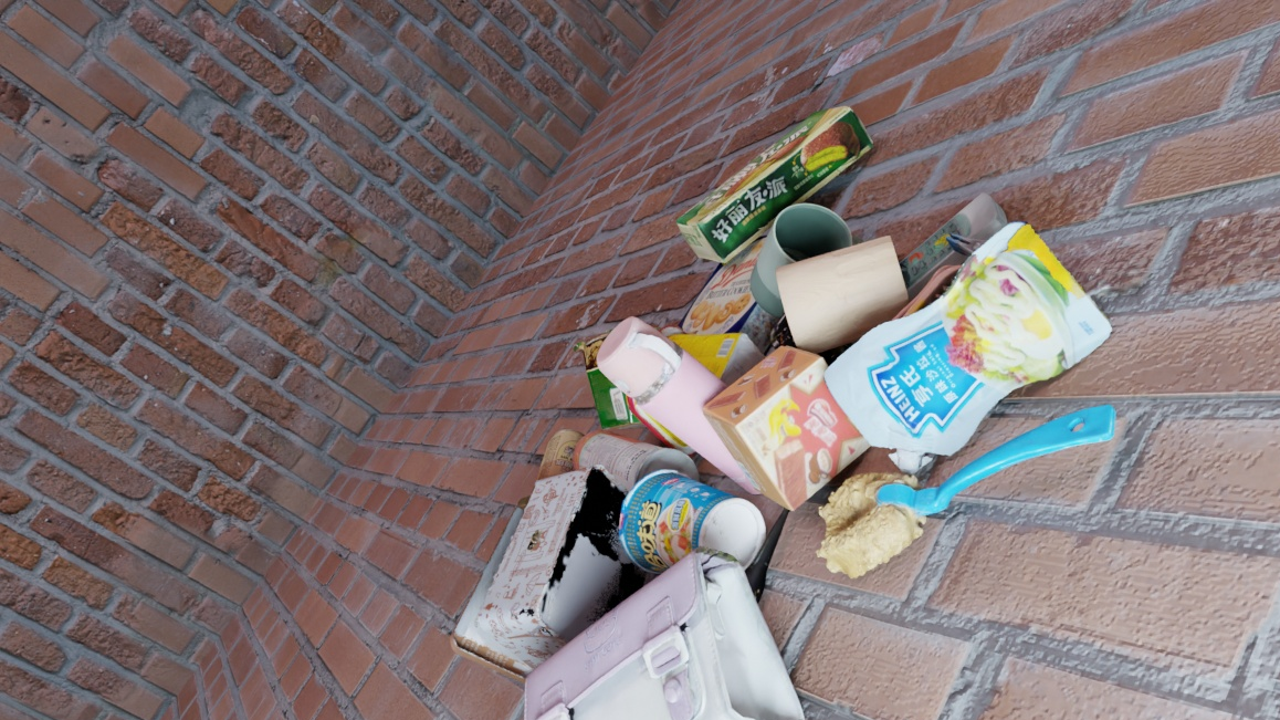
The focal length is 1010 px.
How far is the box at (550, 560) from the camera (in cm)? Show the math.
Edge pixels: (605, 474), (502, 673)
True span across the line of sight ≈ 21.8 cm
Span in the image = √((605 − 502)² + (673 − 474)²) = 224 px
Distance = focal length × true span ÷ span in the image = 1010 × 21.8 ÷ 224 = 98.3 cm
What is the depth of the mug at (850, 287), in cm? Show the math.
Edge pixels: (784, 316), (904, 280)
True span across the line of sight ≈ 11.2 cm
Span in the image = √((904 − 784)² + (316 − 280)²) = 125 px
Distance = focal length × true span ÷ span in the image = 1010 × 11.2 ÷ 125 = 90.5 cm
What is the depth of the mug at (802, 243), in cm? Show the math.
Edge pixels: (836, 213), (754, 298)
True span across the line of sight ≈ 12.3 cm
Span in the image = √((836 − 754)² + (298 − 213)²) = 118 px
Distance = focal length × true span ÷ span in the image = 1010 × 12.3 ÷ 118 = 105.3 cm
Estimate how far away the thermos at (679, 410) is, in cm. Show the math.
Edge pixels: (596, 366), (757, 487)
True span across the line of sight ≈ 18.0 cm
Span in the image = √((757 − 596)² + (487 − 366)²) = 201 px
Distance = focal length × true span ÷ span in the image = 1010 × 18.0 ÷ 201 = 90.4 cm
